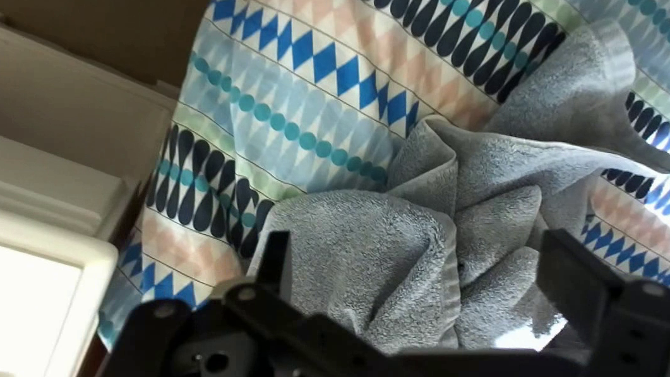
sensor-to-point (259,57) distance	46 cm.
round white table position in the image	Not in the image.
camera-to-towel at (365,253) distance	44 cm.
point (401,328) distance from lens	43 cm.
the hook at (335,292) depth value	Hook not visible.
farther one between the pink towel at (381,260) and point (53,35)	Not found.
